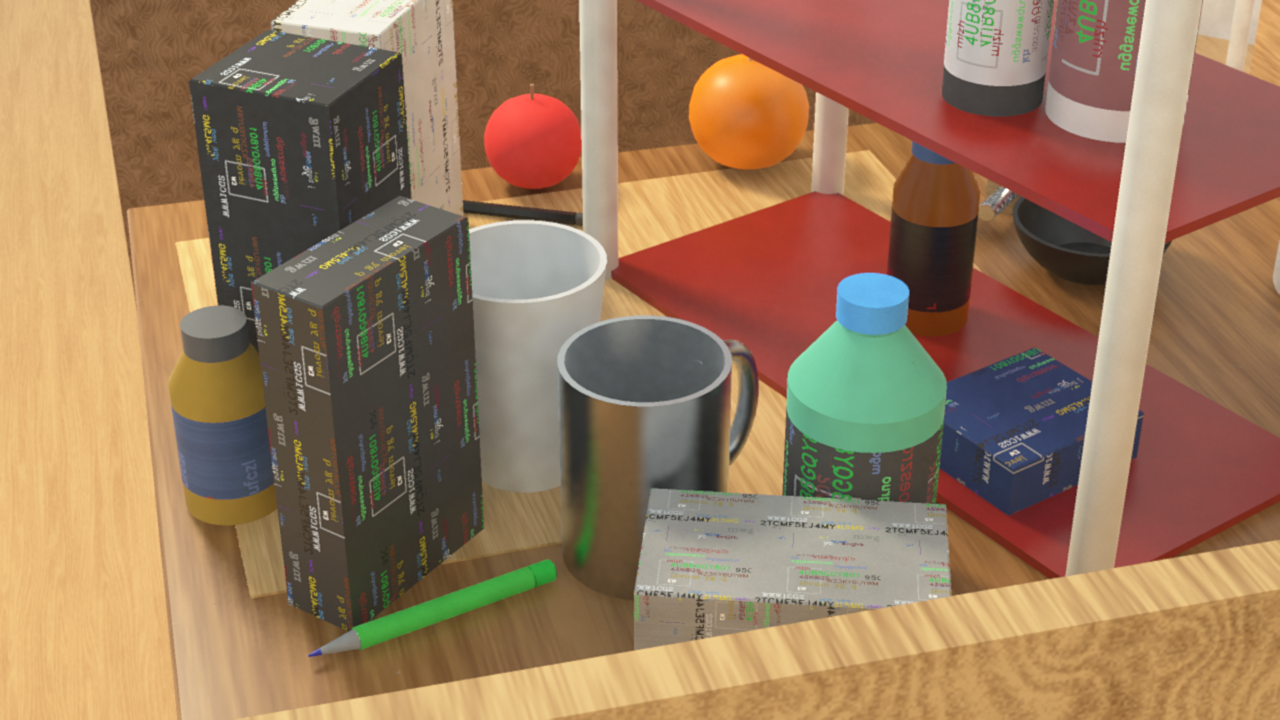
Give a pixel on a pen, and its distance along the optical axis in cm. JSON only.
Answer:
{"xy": [442, 608], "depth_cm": 87.4}

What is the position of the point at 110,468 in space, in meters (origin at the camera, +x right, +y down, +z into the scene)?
(-0.611, 0.125, 2.284)

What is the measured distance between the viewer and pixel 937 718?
52.7 centimetres

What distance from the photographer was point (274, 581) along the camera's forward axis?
0.902 meters

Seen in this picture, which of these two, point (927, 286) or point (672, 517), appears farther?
point (927, 286)

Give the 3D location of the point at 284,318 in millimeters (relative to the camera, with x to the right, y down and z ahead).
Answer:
(-143, -17, 799)

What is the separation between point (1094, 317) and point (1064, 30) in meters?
0.278

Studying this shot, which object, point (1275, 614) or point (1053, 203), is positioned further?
point (1053, 203)

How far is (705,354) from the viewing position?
89.3 centimetres

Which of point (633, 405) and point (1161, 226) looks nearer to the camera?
point (1161, 226)

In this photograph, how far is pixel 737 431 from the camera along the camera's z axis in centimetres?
93.9

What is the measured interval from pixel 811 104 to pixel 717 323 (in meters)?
0.571

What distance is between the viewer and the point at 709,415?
33.57 inches

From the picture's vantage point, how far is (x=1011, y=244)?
1.184 meters

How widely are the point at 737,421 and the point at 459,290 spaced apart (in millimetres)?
159

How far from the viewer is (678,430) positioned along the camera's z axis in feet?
2.775

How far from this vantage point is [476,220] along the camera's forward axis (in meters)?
1.208

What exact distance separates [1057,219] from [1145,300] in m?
0.390
